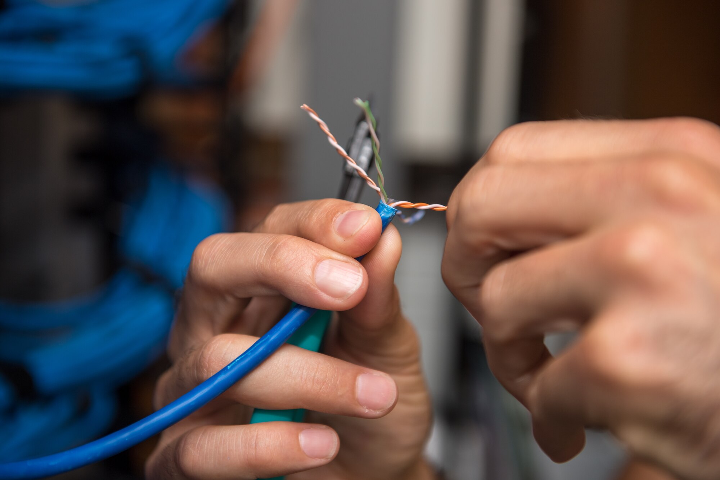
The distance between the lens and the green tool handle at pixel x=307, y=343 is 12.7 cm.
